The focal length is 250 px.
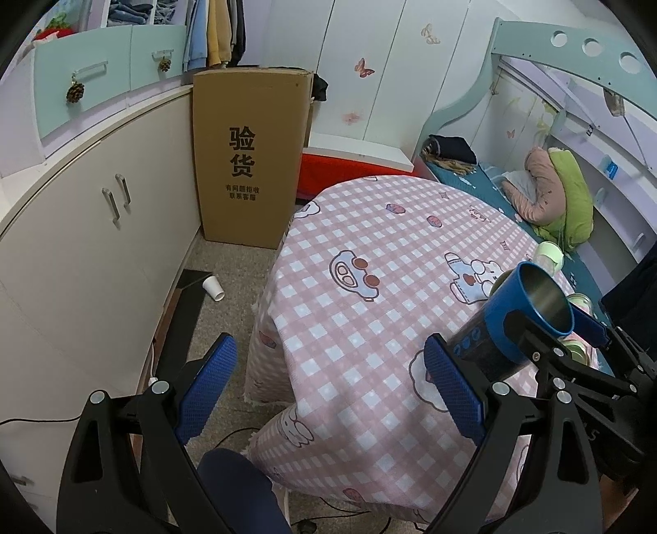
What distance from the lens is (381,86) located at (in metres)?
1.282

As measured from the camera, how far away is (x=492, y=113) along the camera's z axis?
1316mm

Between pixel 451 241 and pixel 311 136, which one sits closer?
pixel 451 241

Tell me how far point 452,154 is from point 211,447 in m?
1.902

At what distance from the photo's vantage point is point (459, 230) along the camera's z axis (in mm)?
378

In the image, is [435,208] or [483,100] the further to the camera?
[483,100]

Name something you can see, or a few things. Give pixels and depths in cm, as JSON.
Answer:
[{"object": "paper cup", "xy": [214, 287], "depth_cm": 100.0}, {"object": "cardboard box", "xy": [250, 156], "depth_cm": 91.5}]

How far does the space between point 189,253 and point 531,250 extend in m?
1.306

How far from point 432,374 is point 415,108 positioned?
177.8 centimetres

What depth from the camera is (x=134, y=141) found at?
1.596ft

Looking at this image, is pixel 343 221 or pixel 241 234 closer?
pixel 343 221

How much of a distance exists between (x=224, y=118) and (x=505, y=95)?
1863 mm

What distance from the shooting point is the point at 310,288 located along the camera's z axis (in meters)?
0.244

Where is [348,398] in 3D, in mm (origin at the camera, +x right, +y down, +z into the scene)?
(15, 100, 176)

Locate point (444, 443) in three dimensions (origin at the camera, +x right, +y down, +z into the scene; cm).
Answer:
(9.4, 14.4, 15.5)

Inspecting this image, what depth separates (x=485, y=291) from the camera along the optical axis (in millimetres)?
287

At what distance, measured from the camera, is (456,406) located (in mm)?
75

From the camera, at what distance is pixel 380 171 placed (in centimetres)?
134.6
